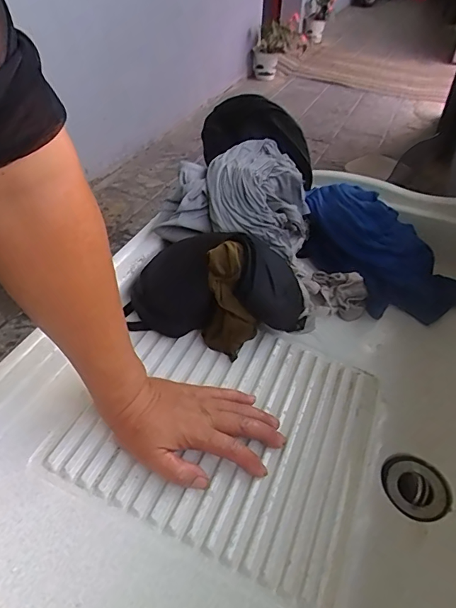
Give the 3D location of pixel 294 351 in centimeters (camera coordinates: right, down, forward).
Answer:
(8.2, 5.8, 54.4)

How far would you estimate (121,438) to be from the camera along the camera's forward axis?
395mm

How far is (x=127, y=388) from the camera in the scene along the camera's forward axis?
0.386m

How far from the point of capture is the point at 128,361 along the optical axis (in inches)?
15.46

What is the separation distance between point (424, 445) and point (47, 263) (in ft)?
1.367

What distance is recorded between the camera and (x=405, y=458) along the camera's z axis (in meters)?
0.467

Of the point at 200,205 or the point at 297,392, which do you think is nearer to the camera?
the point at 297,392

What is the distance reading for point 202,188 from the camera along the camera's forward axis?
0.574 m

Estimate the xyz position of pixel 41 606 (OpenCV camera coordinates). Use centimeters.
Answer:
(-13.6, 21.9, 32.3)

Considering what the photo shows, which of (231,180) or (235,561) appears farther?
(231,180)

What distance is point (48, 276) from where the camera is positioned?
0.301 meters

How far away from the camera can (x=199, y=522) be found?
38.1 cm

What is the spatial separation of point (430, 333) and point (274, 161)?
321 millimetres

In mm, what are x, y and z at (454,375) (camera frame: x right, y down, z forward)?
(278, 88, 546)

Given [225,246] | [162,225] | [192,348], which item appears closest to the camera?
[225,246]

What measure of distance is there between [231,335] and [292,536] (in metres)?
0.201

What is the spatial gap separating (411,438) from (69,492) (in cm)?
35.0

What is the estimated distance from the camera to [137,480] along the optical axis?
1.288ft

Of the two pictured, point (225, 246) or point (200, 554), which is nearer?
point (200, 554)

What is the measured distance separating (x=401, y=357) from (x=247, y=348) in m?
0.202

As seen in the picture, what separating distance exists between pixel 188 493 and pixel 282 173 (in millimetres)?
395

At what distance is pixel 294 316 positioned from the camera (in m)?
0.545

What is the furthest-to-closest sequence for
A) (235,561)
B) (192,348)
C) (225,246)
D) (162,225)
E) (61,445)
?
(162,225) → (192,348) → (225,246) → (61,445) → (235,561)
